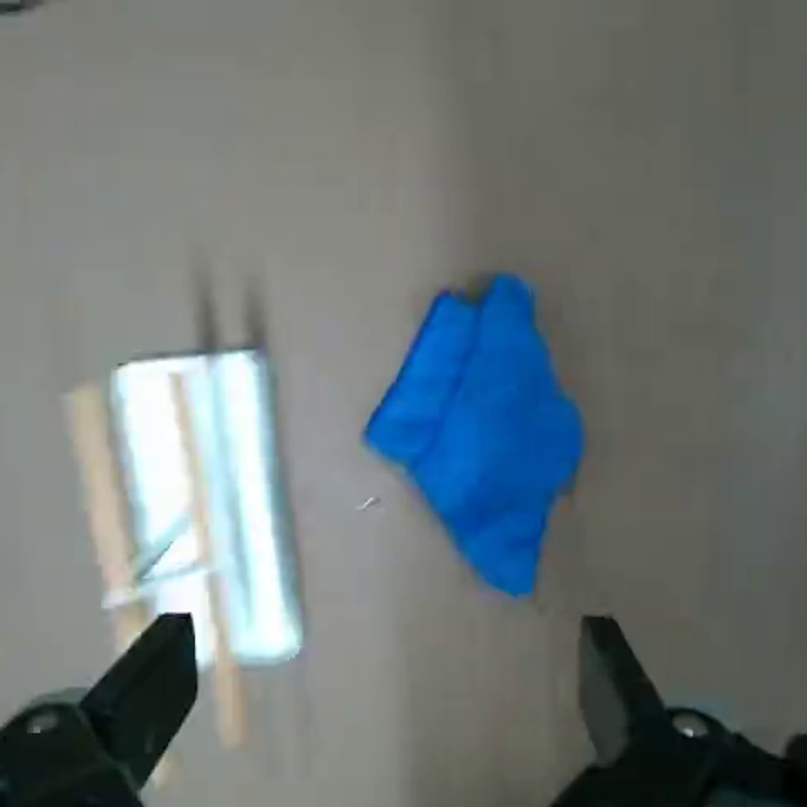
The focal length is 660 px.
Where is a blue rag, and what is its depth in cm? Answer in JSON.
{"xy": [474, 416], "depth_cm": 46.9}
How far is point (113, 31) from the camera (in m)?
0.432
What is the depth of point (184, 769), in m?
0.531
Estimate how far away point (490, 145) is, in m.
0.448
